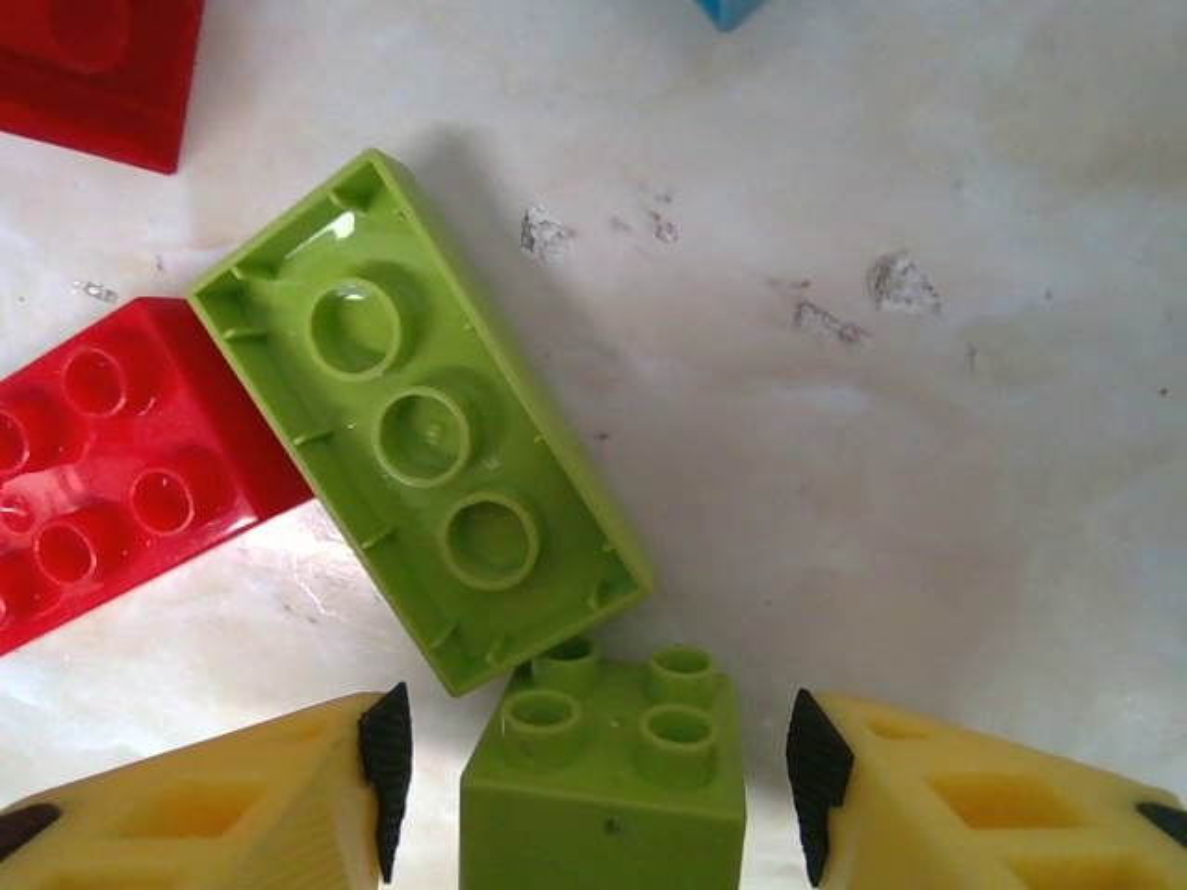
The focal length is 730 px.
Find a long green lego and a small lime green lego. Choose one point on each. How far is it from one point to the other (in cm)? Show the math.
Long green lego: pixel (418, 419), depth ≈ 9.6 cm
Small lime green lego: pixel (603, 777), depth ≈ 8.2 cm
Offset in the image plane ≈ 4.8 cm
Depth offset = 9.6 - 8.2 = 1.4 cm
Straight-line distance = √(offset in the image plane² + depth offset²) = √(4.8² + 1.4²) = 5.0 cm
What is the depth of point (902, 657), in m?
0.10
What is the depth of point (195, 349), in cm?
9.3
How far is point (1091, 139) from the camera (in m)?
0.09
